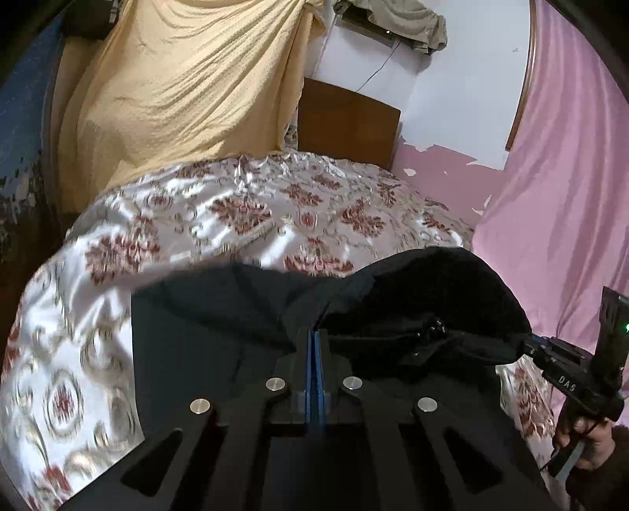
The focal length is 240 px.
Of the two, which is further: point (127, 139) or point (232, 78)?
point (232, 78)

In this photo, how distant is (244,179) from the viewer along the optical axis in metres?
0.764

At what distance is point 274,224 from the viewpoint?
20.64 inches

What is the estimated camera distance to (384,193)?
35.75 inches

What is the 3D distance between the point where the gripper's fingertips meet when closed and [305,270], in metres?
0.332

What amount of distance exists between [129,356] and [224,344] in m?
0.139

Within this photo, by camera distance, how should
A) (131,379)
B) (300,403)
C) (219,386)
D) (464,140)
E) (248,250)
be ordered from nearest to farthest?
1. (300,403)
2. (219,386)
3. (131,379)
4. (248,250)
5. (464,140)

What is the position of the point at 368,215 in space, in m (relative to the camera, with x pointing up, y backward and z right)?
(0.187, -0.746, 0.188)

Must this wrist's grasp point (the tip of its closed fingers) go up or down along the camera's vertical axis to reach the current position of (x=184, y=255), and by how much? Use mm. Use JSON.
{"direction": "up", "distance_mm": 64}

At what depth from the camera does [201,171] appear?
0.640 meters

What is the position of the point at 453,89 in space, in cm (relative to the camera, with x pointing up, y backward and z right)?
(109.8, -92.8, 85.4)

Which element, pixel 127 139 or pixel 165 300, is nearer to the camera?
pixel 165 300

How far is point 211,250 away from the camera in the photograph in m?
0.369

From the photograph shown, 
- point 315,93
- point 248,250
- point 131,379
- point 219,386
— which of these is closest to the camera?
point 219,386

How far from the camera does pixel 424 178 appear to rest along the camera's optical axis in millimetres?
1290

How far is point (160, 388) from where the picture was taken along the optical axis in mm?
159

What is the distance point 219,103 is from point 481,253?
3.847 feet

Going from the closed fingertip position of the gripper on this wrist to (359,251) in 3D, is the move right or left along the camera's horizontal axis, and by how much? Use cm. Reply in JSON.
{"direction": "right", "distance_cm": 11.7}

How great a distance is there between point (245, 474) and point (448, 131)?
156.8cm

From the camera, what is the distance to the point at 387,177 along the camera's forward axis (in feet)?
4.228

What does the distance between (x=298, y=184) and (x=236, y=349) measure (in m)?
0.790

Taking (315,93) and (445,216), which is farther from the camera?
(315,93)

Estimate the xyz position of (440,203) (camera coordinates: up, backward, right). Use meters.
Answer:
(0.355, -1.058, 0.653)

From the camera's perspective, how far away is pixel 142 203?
0.386 metres

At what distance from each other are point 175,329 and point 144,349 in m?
0.041

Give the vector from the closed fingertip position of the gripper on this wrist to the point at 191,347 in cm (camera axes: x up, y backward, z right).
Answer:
(-3.4, -6.9, -11.1)

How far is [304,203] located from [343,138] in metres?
0.931
